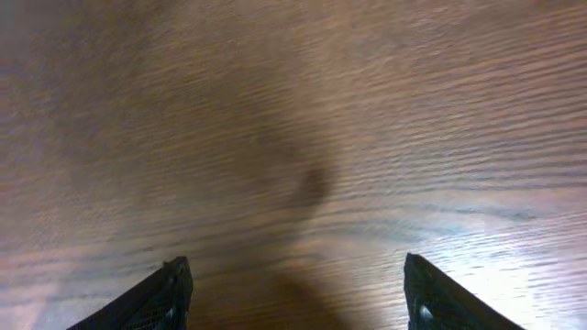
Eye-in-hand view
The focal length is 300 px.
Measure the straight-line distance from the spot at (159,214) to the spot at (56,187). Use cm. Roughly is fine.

roughly 6cm

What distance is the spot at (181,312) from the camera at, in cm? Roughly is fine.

roughly 9cm

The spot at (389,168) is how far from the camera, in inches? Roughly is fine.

roughly 5in

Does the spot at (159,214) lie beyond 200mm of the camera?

no

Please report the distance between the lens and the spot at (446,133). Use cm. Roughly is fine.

roughly 13cm

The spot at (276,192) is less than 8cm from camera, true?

no

